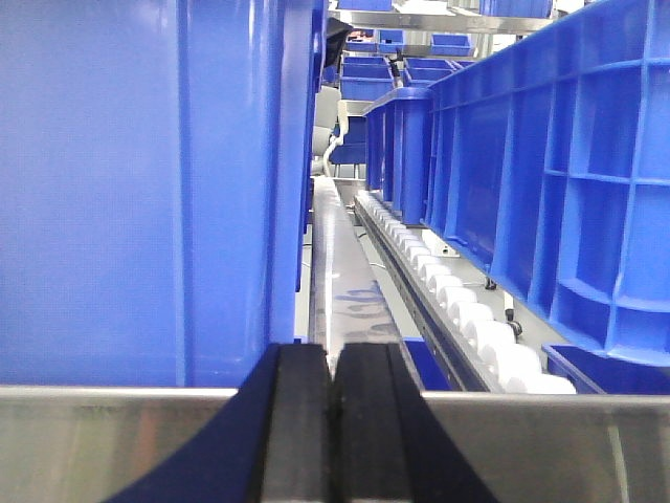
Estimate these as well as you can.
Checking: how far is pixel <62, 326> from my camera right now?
approximately 20.3 cm
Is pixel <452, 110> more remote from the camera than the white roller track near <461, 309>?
yep
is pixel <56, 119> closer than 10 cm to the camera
nope
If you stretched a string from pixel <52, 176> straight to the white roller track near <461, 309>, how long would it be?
approximately 27.6 cm
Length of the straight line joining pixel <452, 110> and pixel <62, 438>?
approximately 42.7 cm
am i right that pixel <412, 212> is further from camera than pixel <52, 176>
yep
